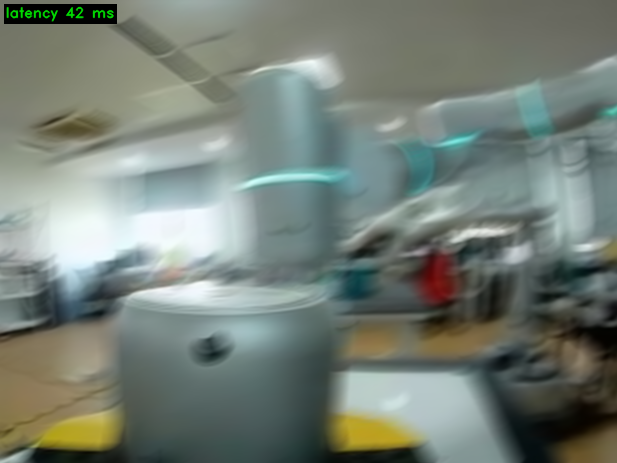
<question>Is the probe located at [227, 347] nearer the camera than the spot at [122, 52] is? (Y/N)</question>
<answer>Y</answer>
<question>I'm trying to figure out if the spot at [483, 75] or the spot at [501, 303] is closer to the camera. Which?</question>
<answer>spot at [483, 75]</answer>
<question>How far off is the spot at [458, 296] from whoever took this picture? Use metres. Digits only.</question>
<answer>4.28</answer>
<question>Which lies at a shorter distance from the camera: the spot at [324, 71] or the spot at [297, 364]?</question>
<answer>spot at [297, 364]</answer>
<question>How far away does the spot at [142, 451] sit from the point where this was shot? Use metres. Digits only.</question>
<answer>0.06</answer>
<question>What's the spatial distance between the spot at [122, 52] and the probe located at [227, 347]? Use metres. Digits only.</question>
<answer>3.15</answer>
